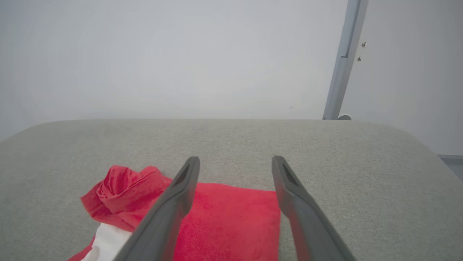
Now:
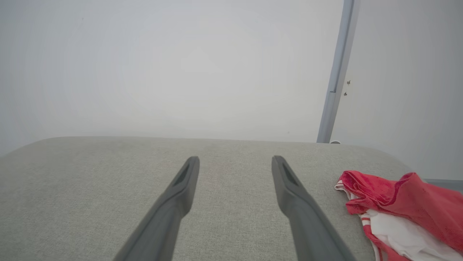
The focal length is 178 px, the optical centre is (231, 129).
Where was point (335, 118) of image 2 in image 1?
[345, 89]
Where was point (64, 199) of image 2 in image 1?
[40, 194]
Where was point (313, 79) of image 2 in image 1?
[320, 43]
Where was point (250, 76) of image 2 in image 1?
[245, 42]
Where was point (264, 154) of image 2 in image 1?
[257, 137]
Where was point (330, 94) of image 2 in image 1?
[341, 60]
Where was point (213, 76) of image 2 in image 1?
[202, 45]
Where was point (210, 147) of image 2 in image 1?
[197, 130]
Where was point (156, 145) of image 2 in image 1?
[141, 129]
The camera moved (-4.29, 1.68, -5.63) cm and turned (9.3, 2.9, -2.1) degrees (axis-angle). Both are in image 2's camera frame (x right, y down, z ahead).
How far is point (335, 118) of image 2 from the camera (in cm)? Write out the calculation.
In image 1: (345, 89)
Lens distortion: small
Corrected for the turn = (345, 89) rotated by (-9.3, -2.9, 2.1) degrees = (331, 123)
Disparity in y = 123 - 118 = 5 px, too small to triangulate
Depth by eye ≈ 64.2 cm
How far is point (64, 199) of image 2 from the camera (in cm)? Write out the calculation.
In image 1: (40, 194)
Lens distortion: too large to triangulate
Depth by eye ≈ 29.9 cm
